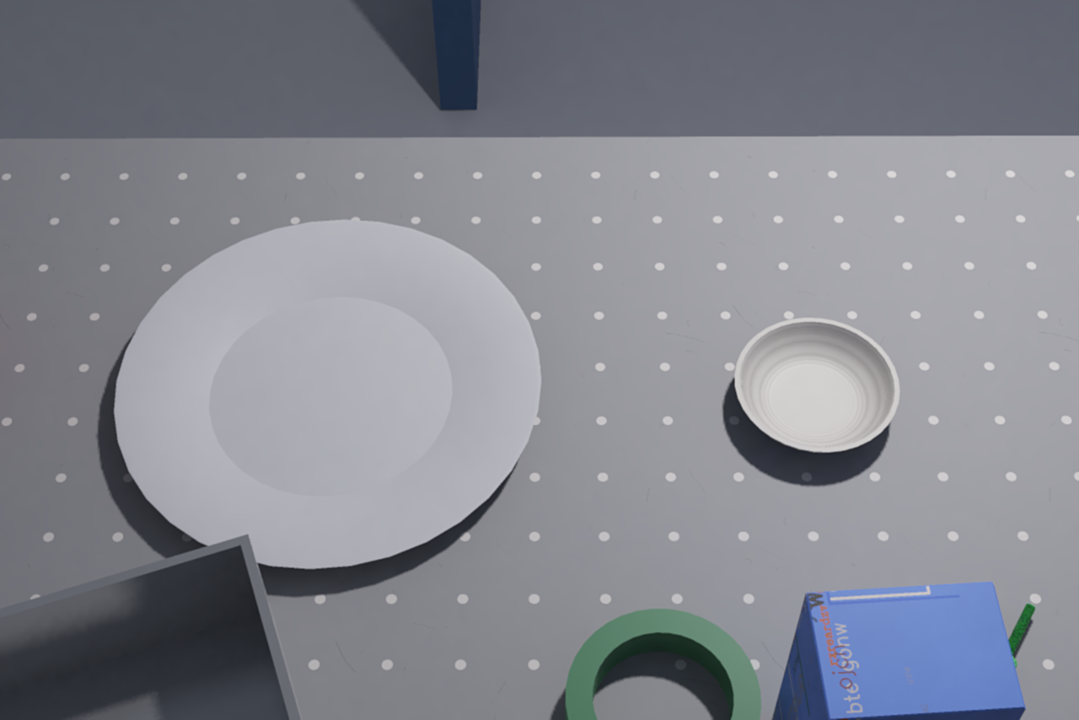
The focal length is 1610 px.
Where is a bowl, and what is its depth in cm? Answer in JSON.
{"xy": [817, 384], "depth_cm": 100.8}
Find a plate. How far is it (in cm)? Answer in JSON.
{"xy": [328, 393], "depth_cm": 100.7}
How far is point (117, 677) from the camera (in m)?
0.896
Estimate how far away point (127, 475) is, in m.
0.977
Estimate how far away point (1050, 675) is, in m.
0.895
